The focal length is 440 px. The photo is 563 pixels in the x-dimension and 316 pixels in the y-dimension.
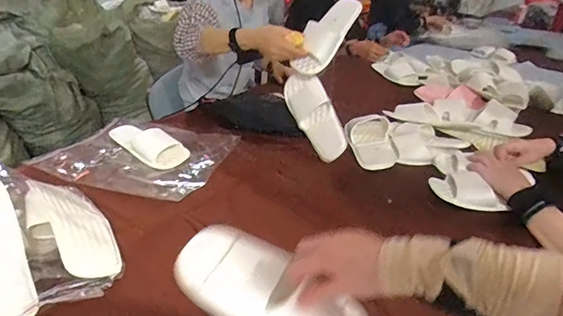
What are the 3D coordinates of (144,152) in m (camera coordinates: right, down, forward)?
(-0.315, -0.013, 1.015)

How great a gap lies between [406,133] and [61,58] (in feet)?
5.994

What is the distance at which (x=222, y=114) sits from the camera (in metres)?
1.214

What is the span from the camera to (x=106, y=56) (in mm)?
2206

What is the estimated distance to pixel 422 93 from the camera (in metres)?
1.486

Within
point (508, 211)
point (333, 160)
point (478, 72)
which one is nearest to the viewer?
point (508, 211)

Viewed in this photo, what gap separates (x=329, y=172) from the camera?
1017 millimetres

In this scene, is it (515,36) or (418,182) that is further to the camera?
(515,36)

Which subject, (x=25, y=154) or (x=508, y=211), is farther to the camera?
(x=25, y=154)

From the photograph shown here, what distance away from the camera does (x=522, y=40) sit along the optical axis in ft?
8.064

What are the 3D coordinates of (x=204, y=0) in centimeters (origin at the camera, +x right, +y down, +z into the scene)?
(-22.9, -46.9, 130.8)

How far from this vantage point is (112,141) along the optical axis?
1.073m

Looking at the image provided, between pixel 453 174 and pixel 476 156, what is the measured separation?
0.254ft

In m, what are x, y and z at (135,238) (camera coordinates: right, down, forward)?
(-0.254, 0.140, 0.767)

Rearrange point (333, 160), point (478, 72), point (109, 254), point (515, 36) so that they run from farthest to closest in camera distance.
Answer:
point (515, 36) > point (478, 72) > point (333, 160) > point (109, 254)

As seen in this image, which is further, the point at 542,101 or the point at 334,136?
the point at 542,101

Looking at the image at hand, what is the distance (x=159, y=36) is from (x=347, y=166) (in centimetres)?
205.6

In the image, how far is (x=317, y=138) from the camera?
1046mm

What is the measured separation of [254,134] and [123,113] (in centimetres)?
154.6

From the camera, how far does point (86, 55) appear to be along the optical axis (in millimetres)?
2186

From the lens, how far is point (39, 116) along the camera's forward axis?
2.137m

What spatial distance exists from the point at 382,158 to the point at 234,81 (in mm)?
646

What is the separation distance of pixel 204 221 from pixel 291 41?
1.505 feet
